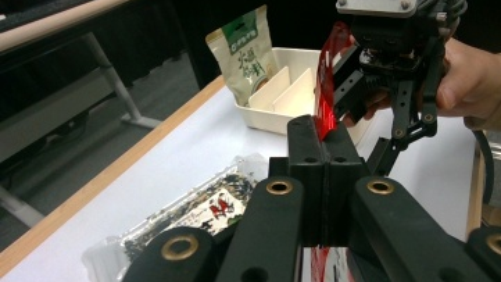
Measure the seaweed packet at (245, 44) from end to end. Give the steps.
Physical size ≈ 11.8 cm
Endpoints: (234, 20), (264, 84)
Size in the image = sqrt((264 - 234)^2 + (84 - 20)^2) = 71 px
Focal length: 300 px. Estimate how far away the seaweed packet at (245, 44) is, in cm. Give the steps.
Distance = focal length * physical size / size in the image = 300 * 11.8 / 71 = 49.9 cm
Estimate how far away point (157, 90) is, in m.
2.215
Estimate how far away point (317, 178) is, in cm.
8.8
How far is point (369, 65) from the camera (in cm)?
24.5
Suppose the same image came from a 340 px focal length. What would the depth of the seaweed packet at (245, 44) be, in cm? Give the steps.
Distance = focal length * physical size / size in the image = 340 * 11.8 / 71 = 56.5 cm
